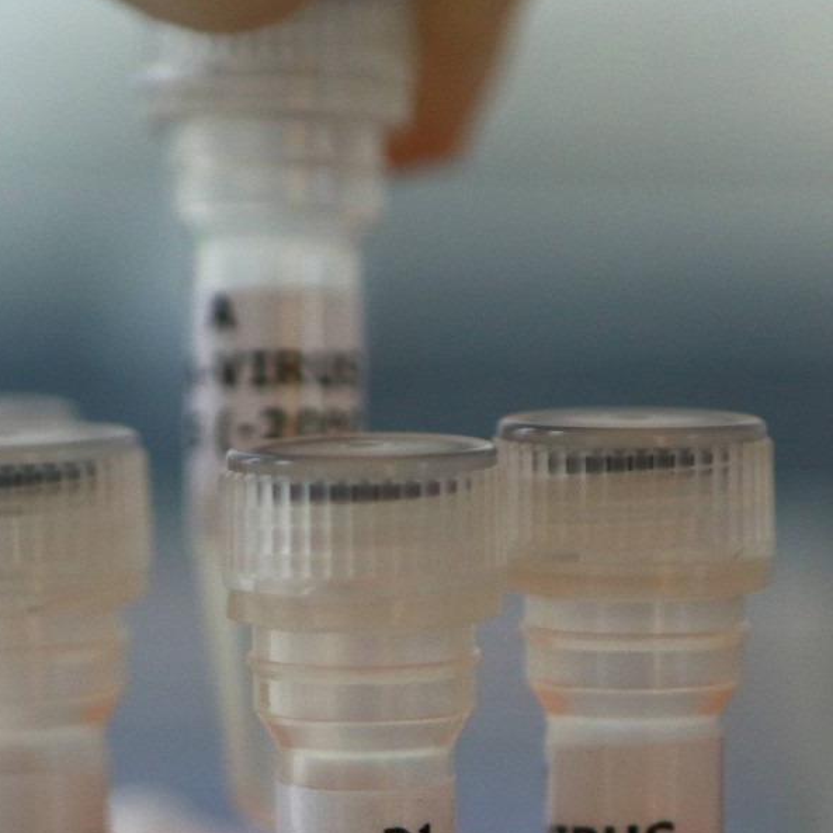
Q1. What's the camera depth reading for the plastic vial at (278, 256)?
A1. 6.5 inches

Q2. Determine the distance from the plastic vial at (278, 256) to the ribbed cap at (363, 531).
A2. 1.4 inches

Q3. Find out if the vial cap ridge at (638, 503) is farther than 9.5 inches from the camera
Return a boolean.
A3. false

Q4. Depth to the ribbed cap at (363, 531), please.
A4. 5.2 inches

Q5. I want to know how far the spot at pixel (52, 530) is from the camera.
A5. 5.8 inches

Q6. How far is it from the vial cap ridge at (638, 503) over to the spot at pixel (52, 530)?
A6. 1.2 inches

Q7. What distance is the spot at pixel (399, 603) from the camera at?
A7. 5.3 inches

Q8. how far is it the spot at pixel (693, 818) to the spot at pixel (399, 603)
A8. 0.8 inches

